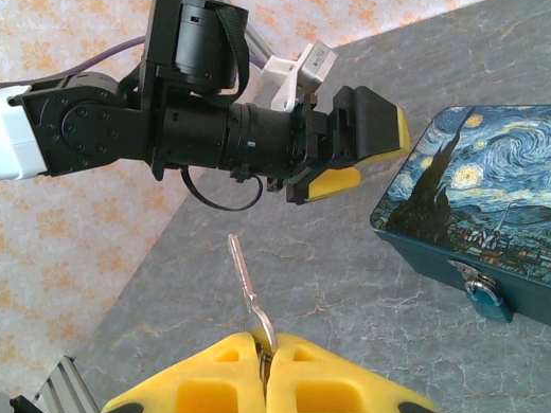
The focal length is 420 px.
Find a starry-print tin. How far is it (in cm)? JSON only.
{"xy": [515, 190], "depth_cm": 26.2}
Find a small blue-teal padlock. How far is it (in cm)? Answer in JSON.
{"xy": [485, 294], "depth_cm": 27.8}
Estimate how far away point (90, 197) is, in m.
0.747
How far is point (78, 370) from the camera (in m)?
0.672
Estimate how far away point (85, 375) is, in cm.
64.6
